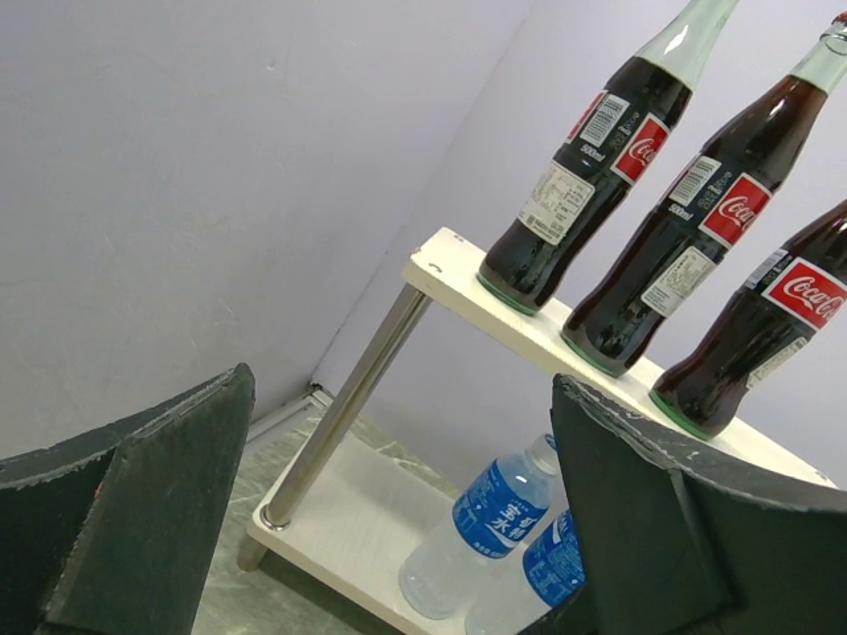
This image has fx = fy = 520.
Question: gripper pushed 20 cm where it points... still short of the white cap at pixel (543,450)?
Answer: No.

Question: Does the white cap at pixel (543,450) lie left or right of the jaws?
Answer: My answer: right.

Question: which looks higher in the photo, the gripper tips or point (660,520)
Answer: In the photo, the gripper tips appear higher than point (660,520).

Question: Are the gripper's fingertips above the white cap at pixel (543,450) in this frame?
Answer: Yes.

